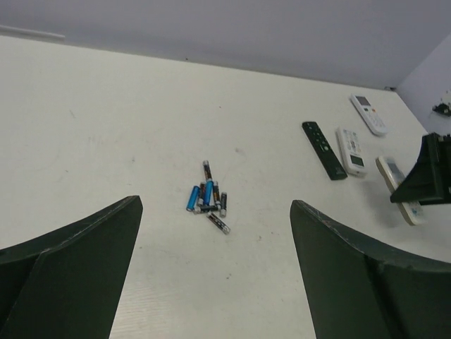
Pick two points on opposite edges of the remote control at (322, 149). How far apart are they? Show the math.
Physical size ~ 14.9 cm
Opposite edges: (306, 121), (340, 179)
Apparent size = sqrt((340 - 306)**2 + (179 - 121)**2) = 67 px
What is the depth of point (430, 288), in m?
0.05
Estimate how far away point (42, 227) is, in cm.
34.7
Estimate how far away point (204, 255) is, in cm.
39.1
